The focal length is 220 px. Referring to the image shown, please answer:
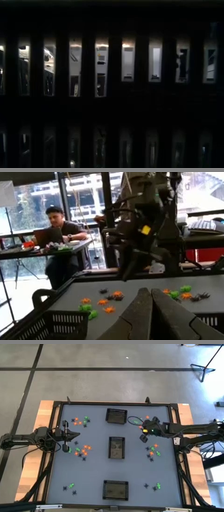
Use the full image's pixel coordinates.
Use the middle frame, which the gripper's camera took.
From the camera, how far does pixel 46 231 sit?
8.433 ft

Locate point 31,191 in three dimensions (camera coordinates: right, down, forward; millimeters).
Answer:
(-1216, -979, 3415)

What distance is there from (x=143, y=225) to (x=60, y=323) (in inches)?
11.28

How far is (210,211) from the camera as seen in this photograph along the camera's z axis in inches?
131.03

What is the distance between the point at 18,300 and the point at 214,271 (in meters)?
2.933

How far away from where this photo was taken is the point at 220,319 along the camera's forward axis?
0.381 metres

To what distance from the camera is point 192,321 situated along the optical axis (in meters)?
0.069

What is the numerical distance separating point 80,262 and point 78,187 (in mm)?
1375

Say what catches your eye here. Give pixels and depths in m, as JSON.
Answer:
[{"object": "person", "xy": [57, 223], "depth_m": 2.757}]

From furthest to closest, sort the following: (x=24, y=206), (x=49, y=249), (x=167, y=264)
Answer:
1. (x=24, y=206)
2. (x=49, y=249)
3. (x=167, y=264)

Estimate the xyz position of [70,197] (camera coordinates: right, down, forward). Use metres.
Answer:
(-0.620, -0.876, 3.392)

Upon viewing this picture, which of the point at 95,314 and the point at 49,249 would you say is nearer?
the point at 95,314

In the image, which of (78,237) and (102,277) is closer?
(102,277)

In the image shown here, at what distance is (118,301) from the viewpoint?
622mm

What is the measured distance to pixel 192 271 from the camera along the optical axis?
0.740 m

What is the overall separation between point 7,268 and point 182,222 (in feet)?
10.687

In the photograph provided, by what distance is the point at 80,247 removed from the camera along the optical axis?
7.537ft

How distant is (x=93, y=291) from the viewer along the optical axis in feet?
2.400
